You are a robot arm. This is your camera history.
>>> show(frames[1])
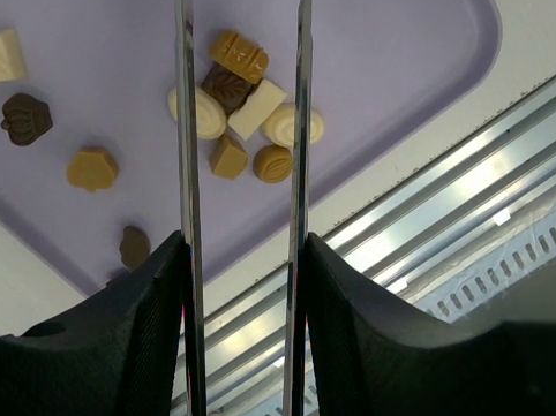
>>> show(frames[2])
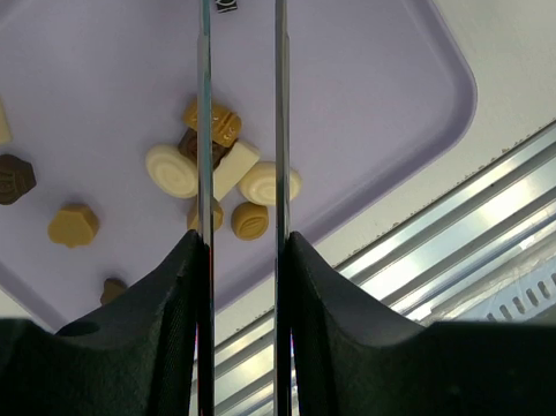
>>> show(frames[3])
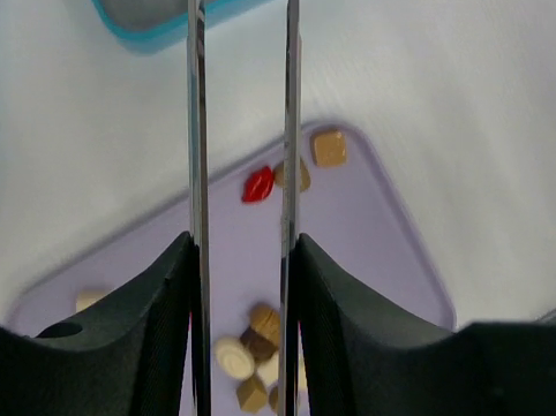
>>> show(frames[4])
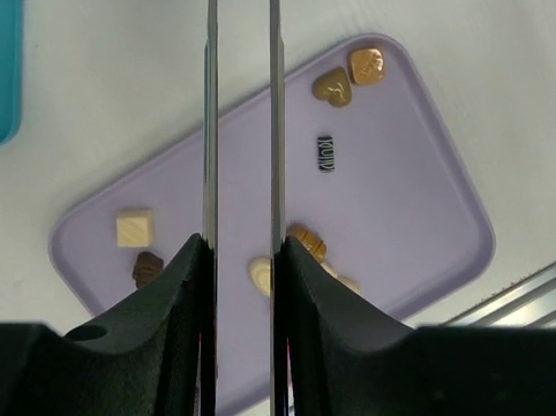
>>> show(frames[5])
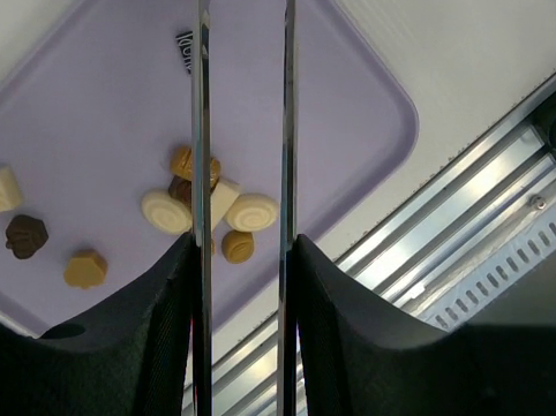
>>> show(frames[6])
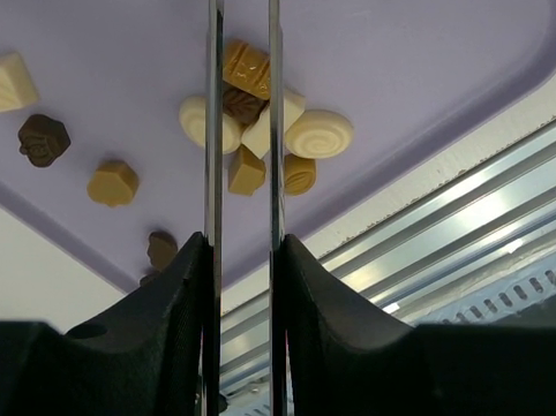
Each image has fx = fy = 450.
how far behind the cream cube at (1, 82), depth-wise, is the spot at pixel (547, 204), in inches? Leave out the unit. 2.7
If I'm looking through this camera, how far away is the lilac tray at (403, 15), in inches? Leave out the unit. 8.6
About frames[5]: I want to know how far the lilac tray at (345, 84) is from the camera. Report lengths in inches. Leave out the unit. 12.0
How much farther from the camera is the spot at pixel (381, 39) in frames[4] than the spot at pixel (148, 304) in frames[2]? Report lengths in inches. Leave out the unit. 9.4
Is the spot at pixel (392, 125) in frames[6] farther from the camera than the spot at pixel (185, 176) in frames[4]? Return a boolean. false
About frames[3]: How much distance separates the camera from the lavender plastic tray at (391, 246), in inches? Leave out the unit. 14.6
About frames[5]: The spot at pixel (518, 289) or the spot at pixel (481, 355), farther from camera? spot at pixel (518, 289)
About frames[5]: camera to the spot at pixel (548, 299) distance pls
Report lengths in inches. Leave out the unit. 16.2
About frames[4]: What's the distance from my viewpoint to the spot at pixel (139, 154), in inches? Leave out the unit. 13.1
